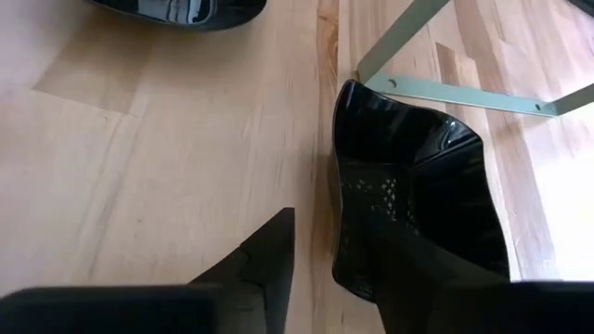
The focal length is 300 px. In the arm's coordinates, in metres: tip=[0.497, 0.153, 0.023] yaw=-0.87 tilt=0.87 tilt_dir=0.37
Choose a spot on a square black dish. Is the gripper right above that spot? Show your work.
Square black dish: at (419, 186)
Spot straight below the gripper: (304, 234)
Error right in the picture ≈ 0.047 m
Error up in the picture ≈ 0.022 m
Picture right, in the arm's axes = (cos(yaw), sin(yaw)) = (cos(-0.87), sin(-0.87)) = (0.645, -0.764)
Picture up, in the arm's axes = (-sin(yaw), cos(yaw)) = (0.764, 0.645)
Move = error right × picture right + error up × picture up = 0.047 × (0.645, -0.764) + 0.022 × (0.764, 0.645) = (0.047, -0.022) m
Goal = tip + move = (0.497, 0.153) + (0.047, -0.022) = (0.544, 0.131) m
Distance to move = √(0.047² + (-0.022)²) = 0.052 m
Lined up (within 0.02 m)? 0.052 ≥ 0.02, so no
